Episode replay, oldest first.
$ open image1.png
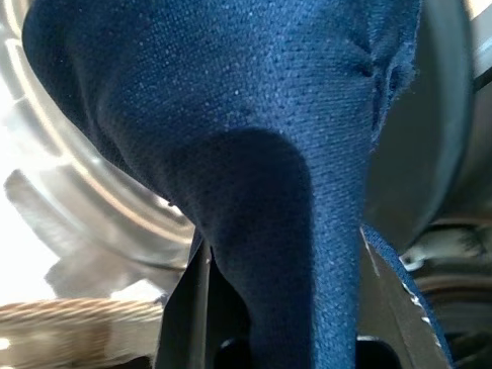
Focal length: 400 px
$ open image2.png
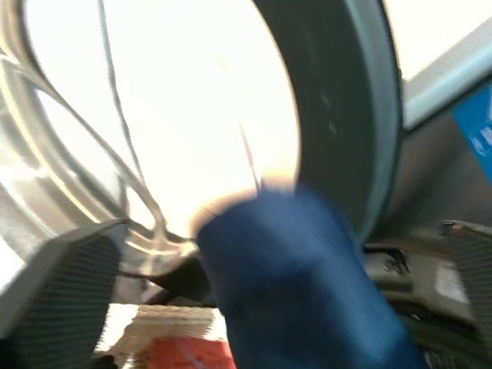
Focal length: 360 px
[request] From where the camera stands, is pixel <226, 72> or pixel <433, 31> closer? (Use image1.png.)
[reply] Pixel <226, 72>.
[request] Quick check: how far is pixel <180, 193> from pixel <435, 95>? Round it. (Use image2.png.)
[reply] Approximately 20cm.
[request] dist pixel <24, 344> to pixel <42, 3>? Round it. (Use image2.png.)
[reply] Approximately 27cm.
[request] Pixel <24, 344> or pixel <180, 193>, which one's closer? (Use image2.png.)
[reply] Pixel <24, 344>.
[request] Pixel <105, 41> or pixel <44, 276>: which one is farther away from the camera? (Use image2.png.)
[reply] Pixel <105, 41>.
